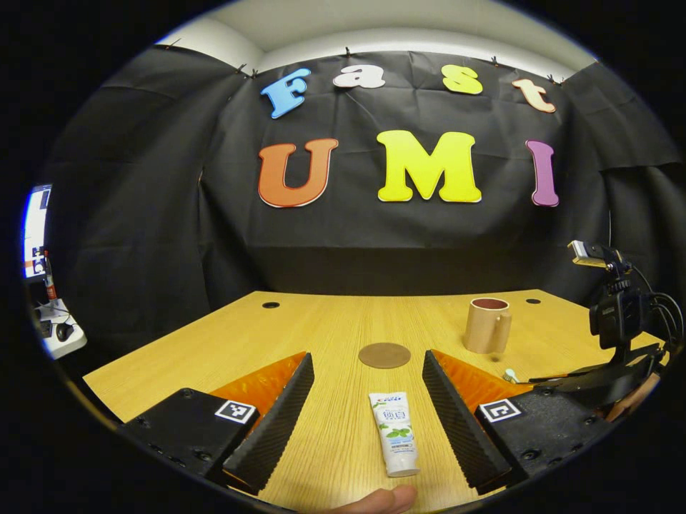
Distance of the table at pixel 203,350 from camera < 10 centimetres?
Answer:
no
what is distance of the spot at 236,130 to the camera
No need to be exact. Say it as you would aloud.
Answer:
sixty-seven centimetres
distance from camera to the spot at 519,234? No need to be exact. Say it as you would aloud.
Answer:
sixty centimetres
